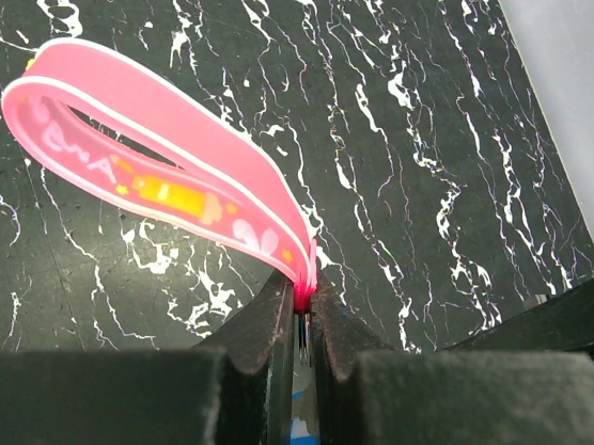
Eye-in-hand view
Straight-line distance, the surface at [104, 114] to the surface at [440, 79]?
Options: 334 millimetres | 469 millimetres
469 millimetres
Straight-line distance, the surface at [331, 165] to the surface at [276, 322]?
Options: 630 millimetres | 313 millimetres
313 millimetres
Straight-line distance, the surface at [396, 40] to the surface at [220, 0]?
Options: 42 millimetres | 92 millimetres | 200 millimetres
200 millimetres
